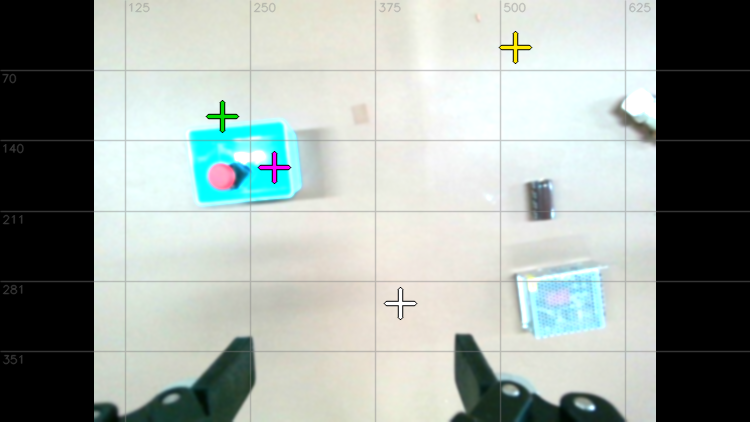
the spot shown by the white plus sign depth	57.3 centimeters
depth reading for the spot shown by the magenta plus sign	55.1 centimeters
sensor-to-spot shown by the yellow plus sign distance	51.9 centimeters
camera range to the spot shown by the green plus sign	54.3 centimeters
